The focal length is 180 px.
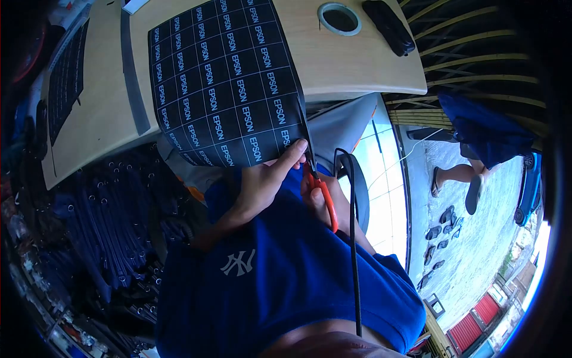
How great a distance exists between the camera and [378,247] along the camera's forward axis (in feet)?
3.920

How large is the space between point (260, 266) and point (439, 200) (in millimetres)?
1748

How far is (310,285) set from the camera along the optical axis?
0.588 feet

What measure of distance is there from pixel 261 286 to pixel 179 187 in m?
0.750

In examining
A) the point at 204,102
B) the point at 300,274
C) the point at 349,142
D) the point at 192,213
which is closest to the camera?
the point at 300,274

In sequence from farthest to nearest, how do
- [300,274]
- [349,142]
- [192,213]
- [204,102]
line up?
[192,213] > [349,142] > [204,102] > [300,274]

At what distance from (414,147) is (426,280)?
5.737ft

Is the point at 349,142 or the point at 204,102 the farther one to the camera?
the point at 349,142

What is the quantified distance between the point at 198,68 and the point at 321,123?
347 mm

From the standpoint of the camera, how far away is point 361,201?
456 millimetres

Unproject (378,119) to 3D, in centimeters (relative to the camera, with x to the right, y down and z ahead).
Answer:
(61.4, -36.3, 92.3)

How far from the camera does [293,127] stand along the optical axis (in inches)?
8.67

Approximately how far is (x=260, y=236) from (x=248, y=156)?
0.113 metres

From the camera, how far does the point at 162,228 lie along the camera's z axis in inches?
25.84

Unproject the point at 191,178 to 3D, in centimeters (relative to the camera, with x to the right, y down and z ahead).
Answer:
(-24.7, -0.6, 50.2)

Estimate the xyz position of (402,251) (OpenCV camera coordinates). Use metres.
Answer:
(1.099, 0.607, 1.210)

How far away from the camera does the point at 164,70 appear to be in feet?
0.659

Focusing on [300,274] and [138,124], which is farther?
[138,124]

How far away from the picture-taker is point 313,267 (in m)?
0.205

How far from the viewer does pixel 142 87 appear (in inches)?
8.10

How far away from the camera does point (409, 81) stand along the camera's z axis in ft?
0.661

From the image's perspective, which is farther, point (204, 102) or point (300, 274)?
point (204, 102)

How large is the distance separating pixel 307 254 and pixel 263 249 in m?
0.059
